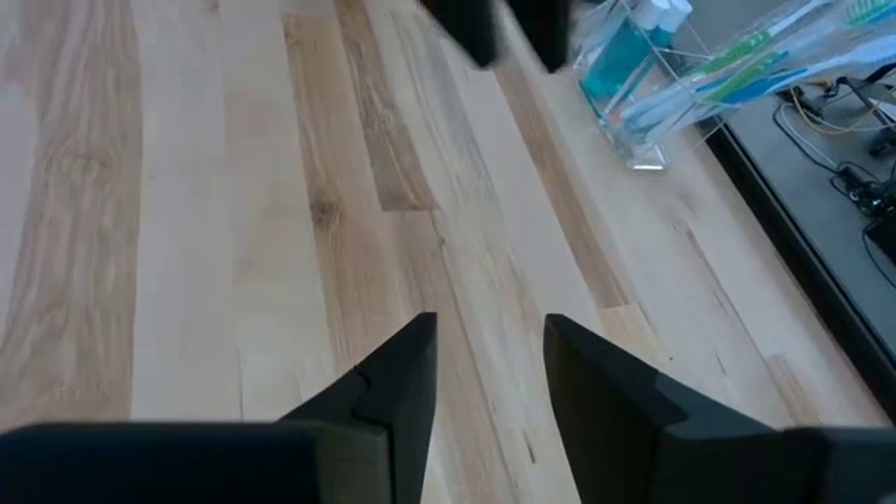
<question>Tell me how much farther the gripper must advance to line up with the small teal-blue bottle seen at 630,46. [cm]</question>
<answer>Around 32.6 centimeters forward.</answer>
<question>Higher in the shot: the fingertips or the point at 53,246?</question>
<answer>The point at 53,246 is higher in the shot.</answer>
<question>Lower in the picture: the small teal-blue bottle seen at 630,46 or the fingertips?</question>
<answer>The fingertips are lower in the picture.</answer>
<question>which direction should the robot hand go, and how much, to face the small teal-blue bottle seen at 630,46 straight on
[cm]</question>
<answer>I'd say 14.3 centimeters right and 8.5 centimeters up.</answer>
